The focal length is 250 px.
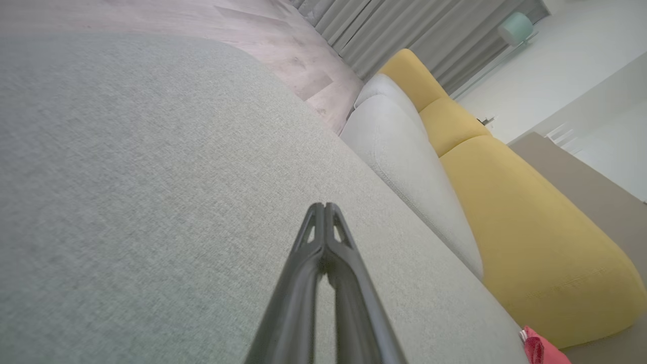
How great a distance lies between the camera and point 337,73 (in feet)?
8.510

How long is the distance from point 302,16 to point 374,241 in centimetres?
366.5

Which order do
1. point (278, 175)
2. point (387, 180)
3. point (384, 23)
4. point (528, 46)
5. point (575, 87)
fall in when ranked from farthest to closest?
1. point (384, 23)
2. point (528, 46)
3. point (575, 87)
4. point (387, 180)
5. point (278, 175)

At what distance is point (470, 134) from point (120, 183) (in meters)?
1.873

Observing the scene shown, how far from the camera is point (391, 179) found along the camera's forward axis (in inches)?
24.91

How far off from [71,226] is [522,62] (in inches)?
135.62

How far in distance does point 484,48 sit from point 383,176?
11.775ft

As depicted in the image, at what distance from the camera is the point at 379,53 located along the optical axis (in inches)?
131.45

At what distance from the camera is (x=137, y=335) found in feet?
0.363

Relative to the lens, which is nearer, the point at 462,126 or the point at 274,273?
the point at 274,273

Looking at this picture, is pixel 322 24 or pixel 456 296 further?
pixel 322 24

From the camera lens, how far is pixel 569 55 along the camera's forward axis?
187.0 cm

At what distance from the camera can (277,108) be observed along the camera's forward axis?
33.0cm

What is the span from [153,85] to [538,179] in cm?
130.9

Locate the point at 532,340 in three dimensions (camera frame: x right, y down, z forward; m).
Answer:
(0.416, 0.293, 0.465)

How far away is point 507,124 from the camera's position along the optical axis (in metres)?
1.903

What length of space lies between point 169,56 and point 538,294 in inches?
39.47

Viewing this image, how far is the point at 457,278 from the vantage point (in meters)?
0.408

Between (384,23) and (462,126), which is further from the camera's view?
(384,23)

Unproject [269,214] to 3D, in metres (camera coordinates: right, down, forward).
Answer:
(-0.044, 0.018, 0.204)

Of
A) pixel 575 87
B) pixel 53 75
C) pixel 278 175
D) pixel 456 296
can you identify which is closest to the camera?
pixel 53 75

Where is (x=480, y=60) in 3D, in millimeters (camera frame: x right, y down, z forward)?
(2066, -1738, 3133)

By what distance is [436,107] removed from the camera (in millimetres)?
2408
